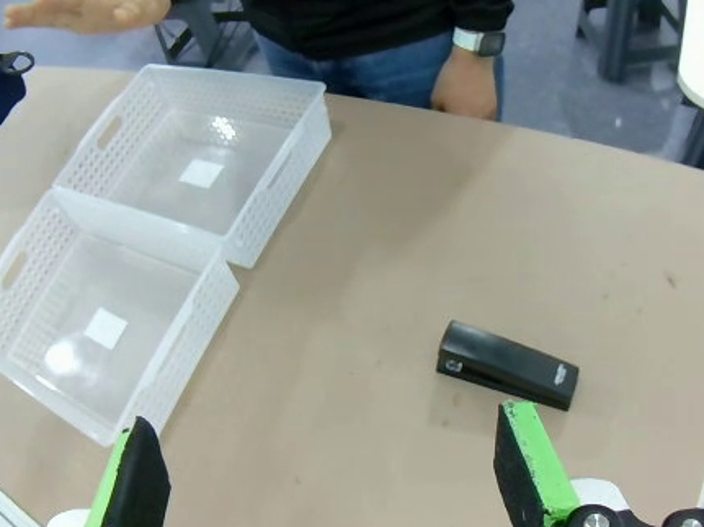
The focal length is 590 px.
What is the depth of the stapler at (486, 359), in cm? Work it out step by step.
Real span ≈ 11.3 cm
Edge pixels: (439, 344), (574, 389)
Span in pixels = √((574 - 439)² + (389 - 344)²) = 142 px
Depth = focal length × real span / span in pixels = 590 × 11.3 / 142 = 47.0 cm
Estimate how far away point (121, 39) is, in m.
2.414
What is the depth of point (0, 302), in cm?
59.0
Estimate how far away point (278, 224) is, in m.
0.622
